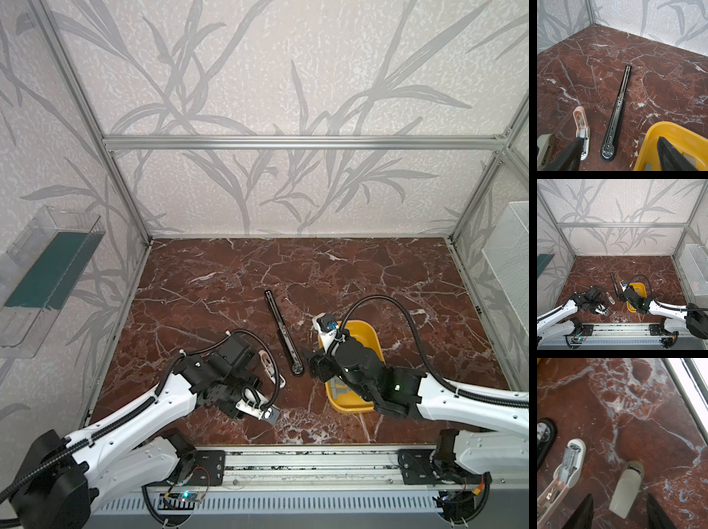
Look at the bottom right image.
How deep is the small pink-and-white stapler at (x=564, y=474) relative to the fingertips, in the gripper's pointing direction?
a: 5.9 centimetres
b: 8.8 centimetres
a
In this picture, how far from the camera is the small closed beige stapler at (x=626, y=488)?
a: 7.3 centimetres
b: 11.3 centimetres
b
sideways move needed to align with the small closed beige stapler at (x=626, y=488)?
0.8 centimetres to the right.
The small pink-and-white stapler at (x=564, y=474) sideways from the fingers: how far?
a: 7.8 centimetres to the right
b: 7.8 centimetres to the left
b
